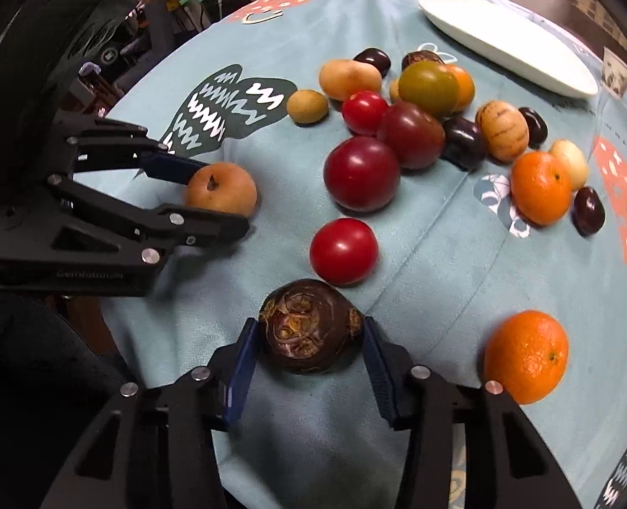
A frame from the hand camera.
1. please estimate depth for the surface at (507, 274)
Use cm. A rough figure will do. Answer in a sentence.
As far as I can tell, the surface at (507, 274) is 11cm from the camera.
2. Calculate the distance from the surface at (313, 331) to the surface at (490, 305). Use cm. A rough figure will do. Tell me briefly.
Straight-line distance, the surface at (313, 331) to the surface at (490, 305): 9cm.
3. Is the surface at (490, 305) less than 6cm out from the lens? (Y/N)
N
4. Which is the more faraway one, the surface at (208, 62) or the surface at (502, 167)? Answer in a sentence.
Between the surface at (208, 62) and the surface at (502, 167), the object deeper in the scene is the surface at (208, 62).
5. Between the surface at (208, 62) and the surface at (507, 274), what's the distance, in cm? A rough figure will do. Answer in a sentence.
Measured in 3D, the distance from the surface at (208, 62) to the surface at (507, 274) is 37cm.
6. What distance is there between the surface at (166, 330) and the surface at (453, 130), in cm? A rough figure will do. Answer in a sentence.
Between the surface at (166, 330) and the surface at (453, 130), the distance is 21cm.
